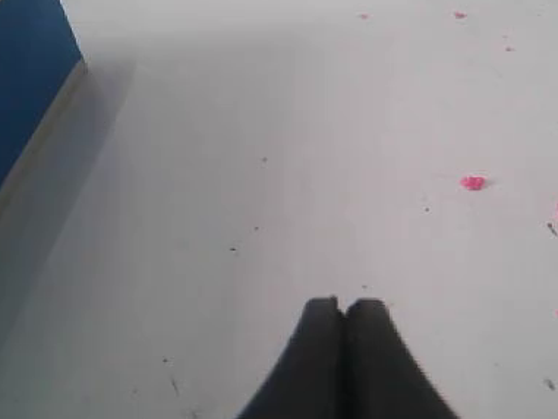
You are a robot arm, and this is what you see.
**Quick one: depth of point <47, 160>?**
approx. 40.3cm

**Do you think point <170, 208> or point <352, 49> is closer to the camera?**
point <170, 208>

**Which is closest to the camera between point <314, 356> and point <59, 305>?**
point <314, 356>

